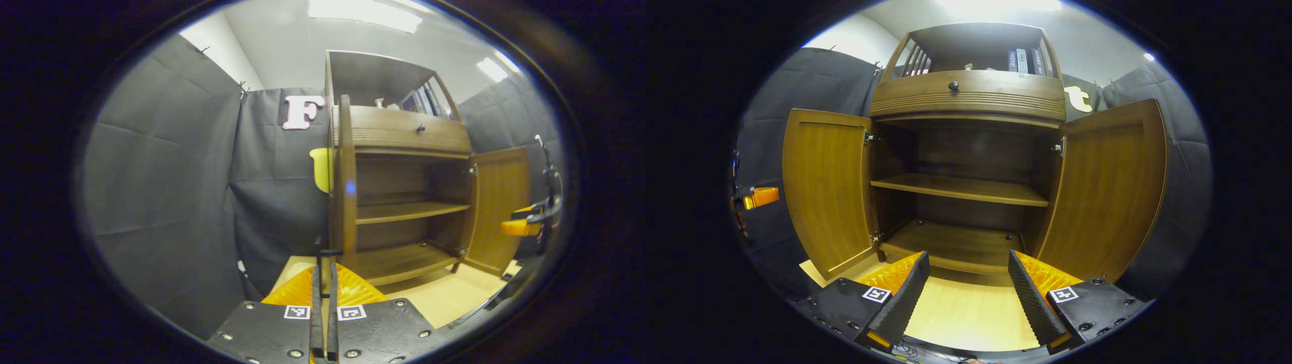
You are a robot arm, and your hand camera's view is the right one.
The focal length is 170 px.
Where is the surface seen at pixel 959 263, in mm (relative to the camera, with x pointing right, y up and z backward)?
(-36, -307, -505)

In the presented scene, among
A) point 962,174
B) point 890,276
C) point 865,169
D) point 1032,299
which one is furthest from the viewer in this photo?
point 962,174

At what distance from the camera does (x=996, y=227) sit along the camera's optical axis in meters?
0.79

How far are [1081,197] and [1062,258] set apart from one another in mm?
150

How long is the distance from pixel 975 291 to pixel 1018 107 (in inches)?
25.76

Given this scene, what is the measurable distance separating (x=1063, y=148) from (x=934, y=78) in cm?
39.0

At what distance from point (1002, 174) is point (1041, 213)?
1.028 feet

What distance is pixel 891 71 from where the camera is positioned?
0.39 meters

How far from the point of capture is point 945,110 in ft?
1.20

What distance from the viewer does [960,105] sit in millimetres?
353

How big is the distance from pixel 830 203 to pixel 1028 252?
2.094 ft

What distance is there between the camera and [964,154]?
726mm

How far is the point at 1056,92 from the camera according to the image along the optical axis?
0.31 m

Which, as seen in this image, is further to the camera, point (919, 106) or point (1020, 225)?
point (1020, 225)

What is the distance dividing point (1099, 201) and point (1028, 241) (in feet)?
1.32

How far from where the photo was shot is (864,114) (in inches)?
34.59

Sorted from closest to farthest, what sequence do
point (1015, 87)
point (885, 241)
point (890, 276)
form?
1. point (890, 276)
2. point (1015, 87)
3. point (885, 241)

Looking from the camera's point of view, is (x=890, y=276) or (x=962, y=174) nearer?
(x=890, y=276)

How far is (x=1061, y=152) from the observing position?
13.09 inches

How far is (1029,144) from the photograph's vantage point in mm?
675

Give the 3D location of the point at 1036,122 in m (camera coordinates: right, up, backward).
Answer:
(0.162, 0.174, -0.348)

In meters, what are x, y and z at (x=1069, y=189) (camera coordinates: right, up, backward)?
(0.208, -0.008, -0.295)
